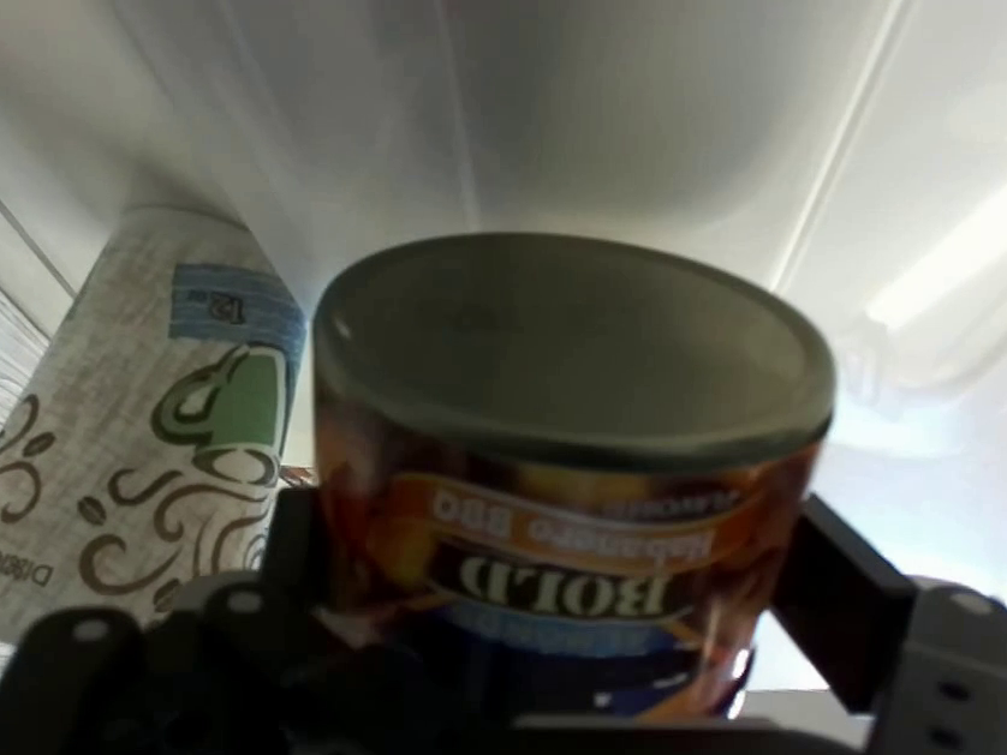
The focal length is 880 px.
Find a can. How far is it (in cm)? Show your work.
Position in the image: (576, 391)
Opposite edges: (319, 470), (808, 482)
Size in the image = √((808 - 319)² + (482 - 470)²) = 489 px
True size ≈ 6.7 cm
Distance = focal length · true size / size in the image = 880 · 6.7 / 489 = 12.1 cm
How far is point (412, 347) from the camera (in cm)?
12.5
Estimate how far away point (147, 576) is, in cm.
19.6
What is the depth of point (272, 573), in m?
0.127
